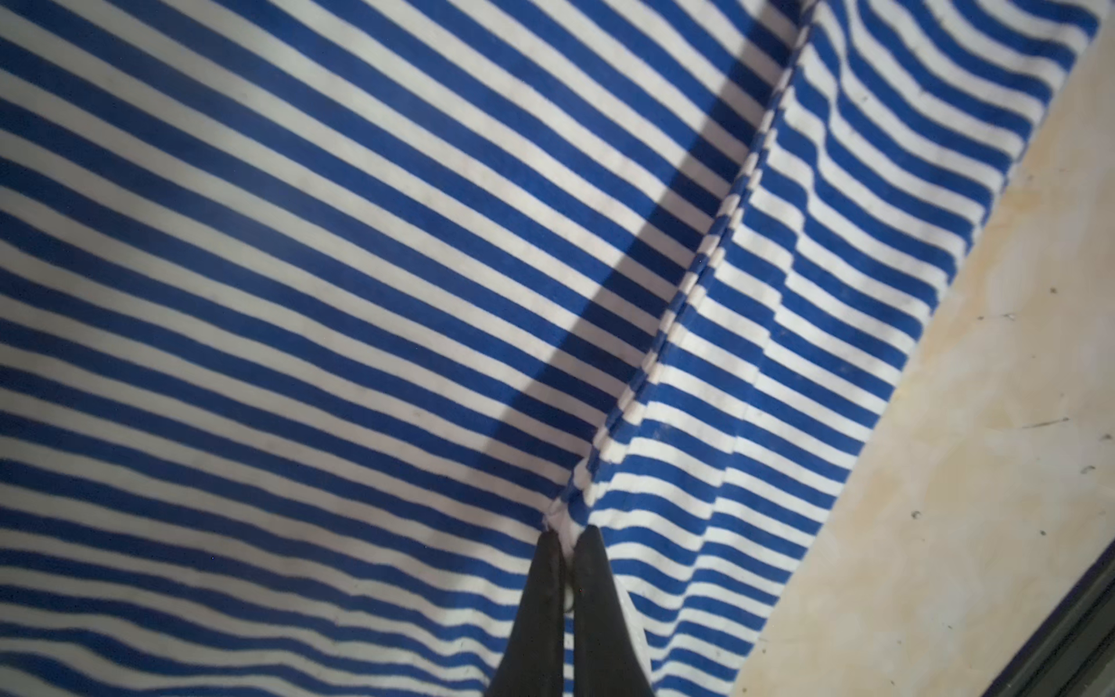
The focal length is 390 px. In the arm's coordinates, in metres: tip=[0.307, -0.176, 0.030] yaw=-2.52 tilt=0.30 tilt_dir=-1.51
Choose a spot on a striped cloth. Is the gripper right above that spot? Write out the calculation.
Striped cloth: at (302, 301)
Where the gripper would land: (544, 507)
Error right in the image ≈ -0.057 m
Error up in the image ≈ 0.058 m
Image right, in the arm's axes = (cos(yaw), sin(yaw)) = (cos(-2.52), sin(-2.52)) = (-0.813, -0.582)
Image up, in the arm's axes = (-sin(yaw), cos(yaw)) = (0.582, -0.813)
Move = error right × image right + error up × image up = -0.057 × (-0.813, -0.582) + 0.058 × (0.582, -0.813) = (0.080, -0.014) m
Goal = tip + move = (0.307, -0.176) + (0.080, -0.014) = (0.387, -0.190) m
Length of the move = √(0.080² + (-0.014)²) = 0.081 m
Lined up (within 0.02 m)? 0.081 ≥ 0.02, so no
